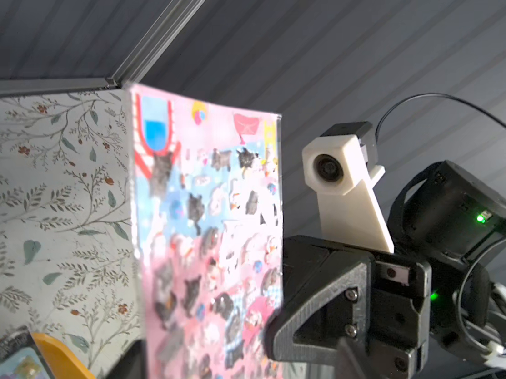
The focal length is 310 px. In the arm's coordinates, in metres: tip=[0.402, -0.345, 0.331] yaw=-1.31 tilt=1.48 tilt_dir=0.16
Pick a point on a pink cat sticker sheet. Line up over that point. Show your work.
Pink cat sticker sheet: at (206, 209)
Going straight down, the gripper lands at: (204, 374)
Error right in the image ≈ -0.030 m
Error up in the image ≈ 0.030 m
Image right, in the arm's axes = (cos(yaw), sin(yaw)) = (cos(-1.31), sin(-1.31)) = (0.258, -0.966)
Image up, in the arm's axes = (-sin(yaw), cos(yaw)) = (0.966, 0.258)
Move = error right · image right + error up · image up = -0.030 · (0.258, -0.966) + 0.030 · (0.966, 0.258) = (0.021, 0.037) m
New position = tip + move = (0.402, -0.345) + (0.021, 0.037) = (0.423, -0.308) m
Distance to move = √(0.021² + 0.037²) = 0.043 m
Lined up before moving (within 0.02 m)? 0.043 ≥ 0.02, so no
